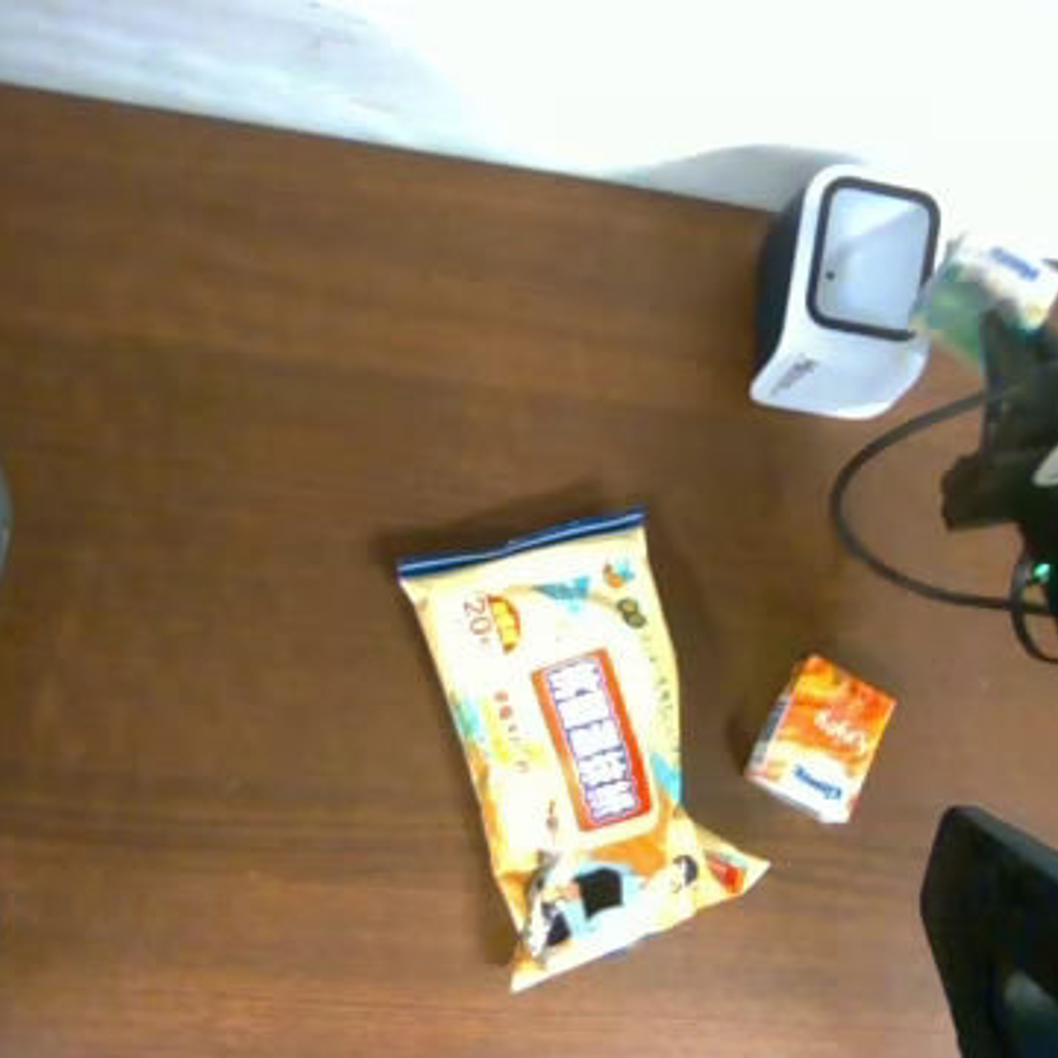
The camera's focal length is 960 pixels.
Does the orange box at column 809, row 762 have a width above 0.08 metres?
nope
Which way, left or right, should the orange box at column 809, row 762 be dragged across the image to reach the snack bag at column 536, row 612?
left
